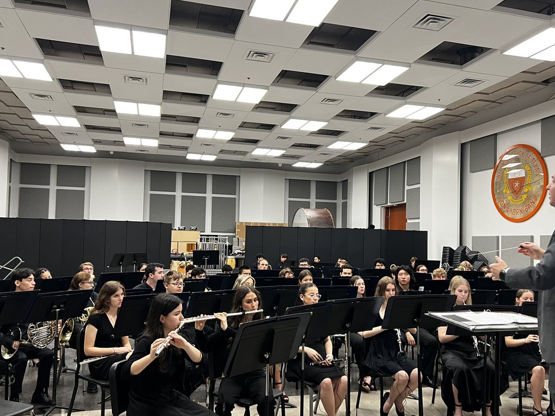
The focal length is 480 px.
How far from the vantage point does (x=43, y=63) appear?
8876mm

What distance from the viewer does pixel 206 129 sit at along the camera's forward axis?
13.6 meters

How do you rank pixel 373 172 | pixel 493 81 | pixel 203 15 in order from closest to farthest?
1. pixel 203 15
2. pixel 493 81
3. pixel 373 172

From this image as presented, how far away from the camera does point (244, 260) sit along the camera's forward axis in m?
15.0

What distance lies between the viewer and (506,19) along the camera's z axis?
664 centimetres

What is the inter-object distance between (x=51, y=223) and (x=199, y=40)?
8470 millimetres

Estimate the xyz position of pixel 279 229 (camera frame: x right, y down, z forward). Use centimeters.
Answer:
(7, 68, 1541)

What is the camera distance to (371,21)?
22.3 feet

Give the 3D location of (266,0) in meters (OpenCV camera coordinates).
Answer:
(-0.13, -2.65, 6.23)

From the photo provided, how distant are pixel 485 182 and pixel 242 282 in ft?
31.2

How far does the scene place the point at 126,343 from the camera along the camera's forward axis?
4709 millimetres

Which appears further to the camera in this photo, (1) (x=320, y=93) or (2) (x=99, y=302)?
(1) (x=320, y=93)

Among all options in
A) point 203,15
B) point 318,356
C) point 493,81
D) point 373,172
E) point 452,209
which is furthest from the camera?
point 373,172

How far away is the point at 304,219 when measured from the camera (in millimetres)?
17253

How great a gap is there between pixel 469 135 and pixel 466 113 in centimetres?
73

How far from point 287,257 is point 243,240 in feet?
12.7

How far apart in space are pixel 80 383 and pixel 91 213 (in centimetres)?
1413

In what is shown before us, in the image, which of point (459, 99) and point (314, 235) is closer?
point (459, 99)

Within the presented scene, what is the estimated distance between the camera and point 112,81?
968 centimetres

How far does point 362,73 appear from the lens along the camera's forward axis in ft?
29.0

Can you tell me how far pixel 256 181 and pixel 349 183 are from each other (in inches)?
155

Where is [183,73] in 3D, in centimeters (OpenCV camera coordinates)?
(-179, -258, 940)

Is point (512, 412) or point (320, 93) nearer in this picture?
point (512, 412)
